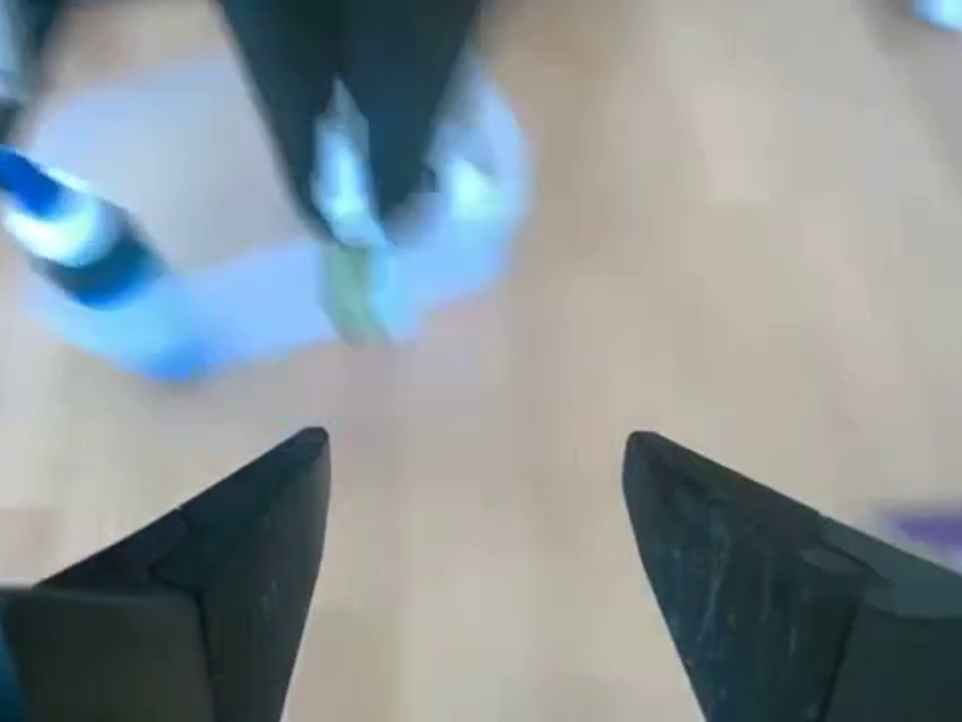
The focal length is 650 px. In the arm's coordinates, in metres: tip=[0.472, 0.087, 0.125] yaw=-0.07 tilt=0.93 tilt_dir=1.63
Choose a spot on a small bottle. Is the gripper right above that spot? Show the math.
Small bottle: at (121, 311)
Where the gripper would land: (509, 613)
Gap right in the image ≈ -0.127 m
Gap up in the image ≈ 0.091 m
Image right, in the arm's axes = (cos(yaw), sin(yaw)) = (cos(-0.07), sin(-0.07)) = (0.998, -0.070)
Image up, in the arm's axes = (-sin(yaw), cos(yaw)) = (0.070, 0.998)
Move = gap right × image right + gap up × image up = -0.127 × (0.998, -0.070) + 0.091 × (0.070, 0.998) = (-0.120, 0.100) m
New position = tip + move = (0.472, 0.087) + (-0.120, 0.100) = (0.352, 0.187) m
Length of the move = √((-0.120)² + 0.100²) = 0.156 m
Lined up (within 0.02 m)? 0.156 ≥ 0.02, so no
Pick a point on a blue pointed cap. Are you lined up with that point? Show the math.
Blue pointed cap: at (19, 177)
Where the gripper would land: (509, 613)
Gap right in the image ≈ -0.135 m
Gap up in the image ≈ 0.106 m
Image right, in the arm's axes = (cos(yaw), sin(yaw)) = (cos(-0.07), sin(-0.07)) = (0.998, -0.070)
Image up, in the arm's axes = (-sin(yaw), cos(yaw)) = (0.070, 0.998)
Move = gap right × image right + gap up × image up = -0.135 × (0.998, -0.070) + 0.106 × (0.070, 0.998) = (-0.127, 0.115) m
New position = tip + move = (0.472, 0.087) + (-0.127, 0.115) = (0.345, 0.202) m
Length of the move = √((-0.127)² + 0.115²) = 0.171 m
Lined up (within 0.02 m)? 0.171 ≥ 0.02, so no
